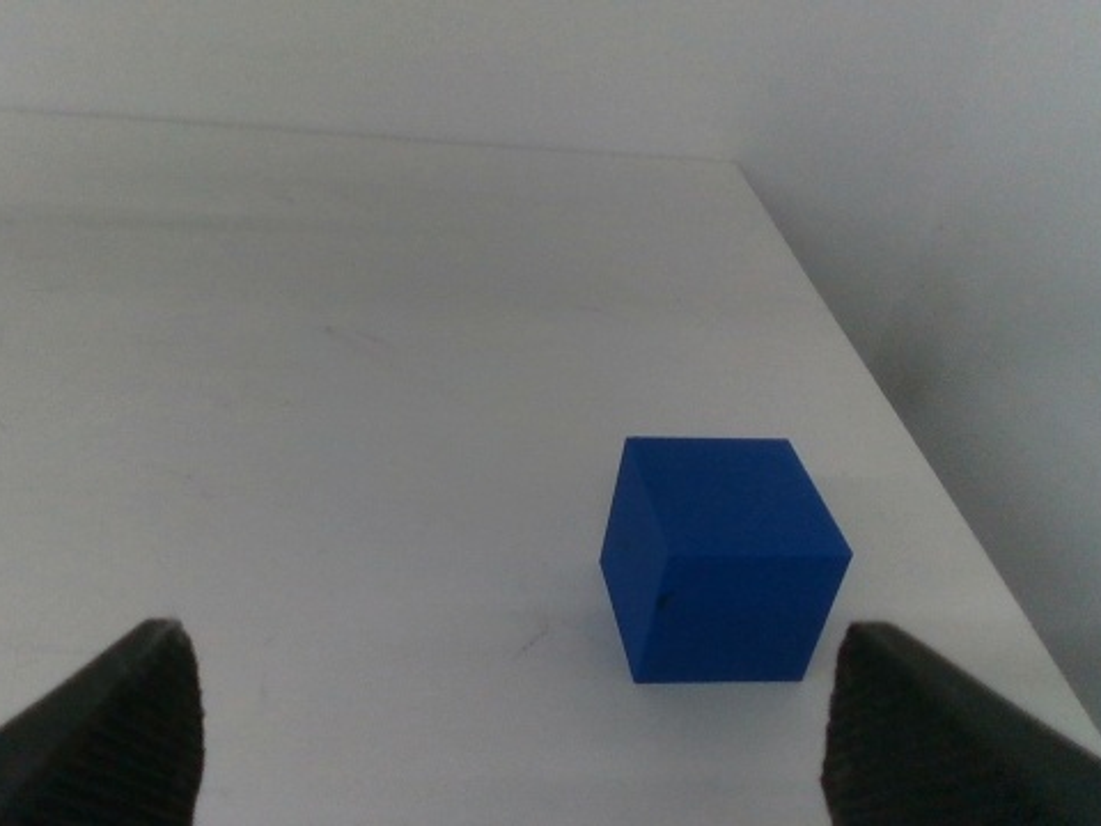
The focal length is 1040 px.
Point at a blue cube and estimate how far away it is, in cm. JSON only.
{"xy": [728, 554], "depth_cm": 27.2}
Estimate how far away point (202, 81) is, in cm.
60.2
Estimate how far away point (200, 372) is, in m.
0.41
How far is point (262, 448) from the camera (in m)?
0.37
